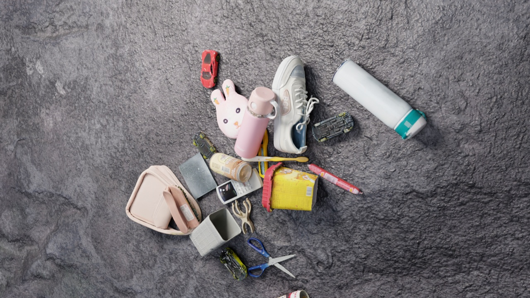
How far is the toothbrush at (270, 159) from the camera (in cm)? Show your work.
Edge pixels: (240, 158), (308, 159)
True size across the line of sight ≈ 18.1 cm
Size in the image = sqrt((308 - 240)^2 + (159 - 158)^2) = 68 px
Focal length ≈ 380 px
Distance from the camera = focal length * true size / size in the image = 380 * 18.1 / 68 = 101.1 cm
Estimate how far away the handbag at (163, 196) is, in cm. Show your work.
Edge pixels: (134, 186), (202, 217)
True size across the line of sight ≈ 23.2 cm
Size in the image = sqrt((202 - 134)^2 + (217 - 186)^2) = 75 px
Distance from the camera = focal length * true size / size in the image = 380 * 23.2 / 75 = 117.5 cm
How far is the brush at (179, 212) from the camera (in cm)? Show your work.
Edge pixels: (167, 186), (193, 229)
True size across the line of sight ≈ 14.5 cm
Size in the image = sqrt((193 - 167)^2 + (229 - 186)^2) = 50 px
Distance from the camera = focal length * true size / size in the image = 380 * 14.5 / 50 = 110.2 cm
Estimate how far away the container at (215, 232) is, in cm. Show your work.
Edge pixels: (193, 244), (234, 218)
True size across the line of sight ≈ 14.0 cm
Size in the image = sqrt((234 - 193)^2 + (244 - 218)^2) = 49 px
Distance from the camera = focal length * true size / size in the image = 380 * 14.0 / 49 = 108.6 cm
